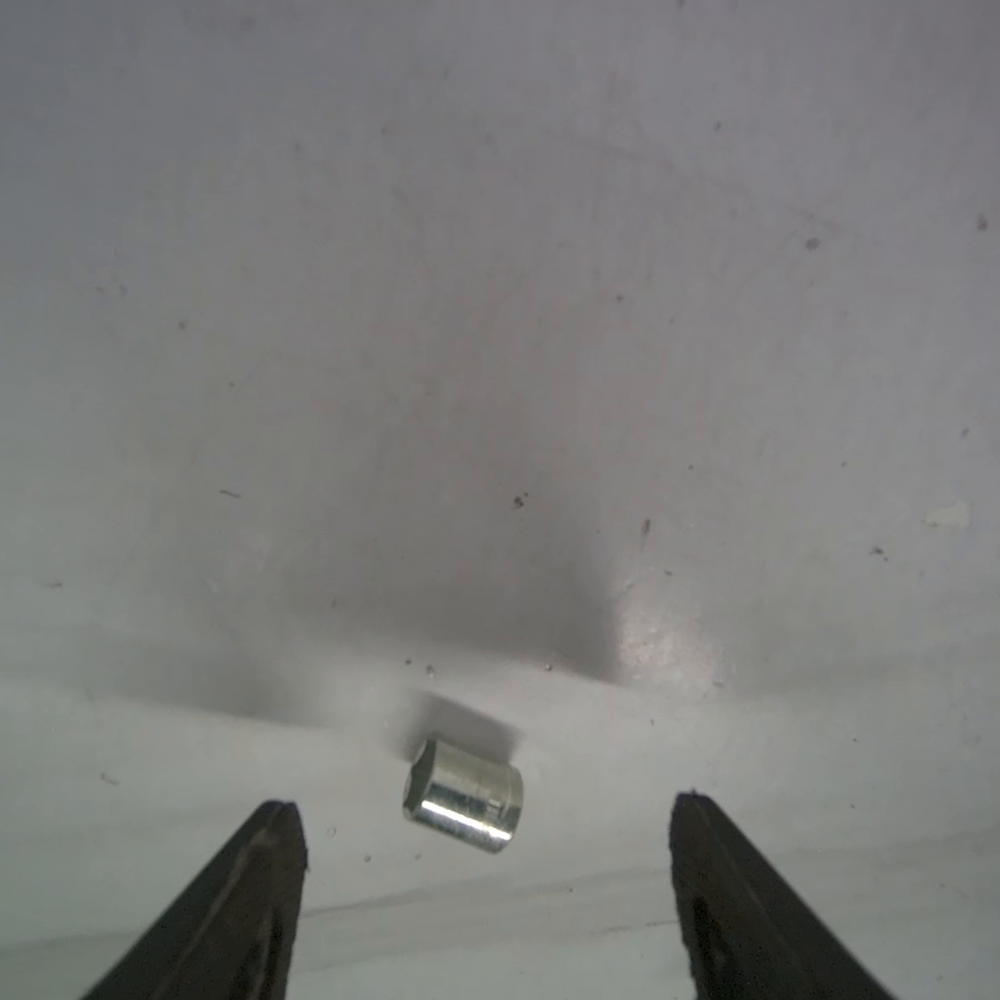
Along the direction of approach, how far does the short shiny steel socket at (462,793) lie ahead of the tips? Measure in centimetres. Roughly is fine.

1 centimetre

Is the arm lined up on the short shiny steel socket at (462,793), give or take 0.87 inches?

yes

